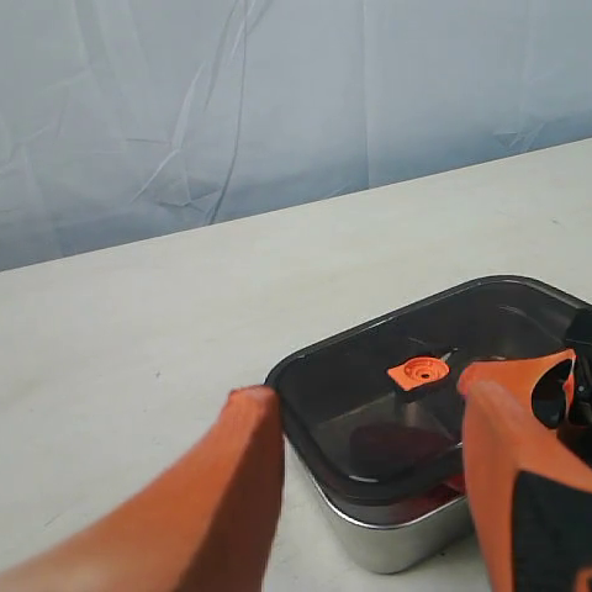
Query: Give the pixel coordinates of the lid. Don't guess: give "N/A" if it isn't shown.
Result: 345,395
